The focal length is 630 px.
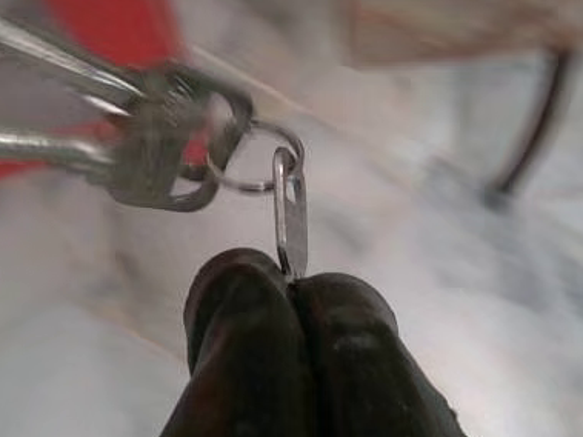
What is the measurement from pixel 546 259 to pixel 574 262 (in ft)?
0.100

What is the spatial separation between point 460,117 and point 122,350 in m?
0.459

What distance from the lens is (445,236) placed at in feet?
2.263

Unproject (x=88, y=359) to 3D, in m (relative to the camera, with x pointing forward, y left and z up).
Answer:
(0.651, 0.219, -0.150)

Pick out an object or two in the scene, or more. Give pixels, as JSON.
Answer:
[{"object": "ring", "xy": [262, 157]}]

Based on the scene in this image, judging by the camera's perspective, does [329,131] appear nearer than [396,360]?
No

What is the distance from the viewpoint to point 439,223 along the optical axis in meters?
0.693

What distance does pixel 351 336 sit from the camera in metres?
0.069

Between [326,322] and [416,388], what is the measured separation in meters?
0.013

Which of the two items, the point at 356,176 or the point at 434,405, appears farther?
the point at 356,176

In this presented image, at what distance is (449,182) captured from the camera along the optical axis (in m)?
0.706

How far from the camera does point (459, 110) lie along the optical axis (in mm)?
731

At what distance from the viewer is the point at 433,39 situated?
43.4cm

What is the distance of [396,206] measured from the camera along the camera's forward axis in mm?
697

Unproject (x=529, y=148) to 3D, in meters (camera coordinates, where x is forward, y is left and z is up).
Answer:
(0.618, -0.229, 0.068)

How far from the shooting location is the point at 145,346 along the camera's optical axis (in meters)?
0.655

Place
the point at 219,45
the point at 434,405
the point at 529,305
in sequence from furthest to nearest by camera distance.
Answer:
the point at 219,45
the point at 529,305
the point at 434,405
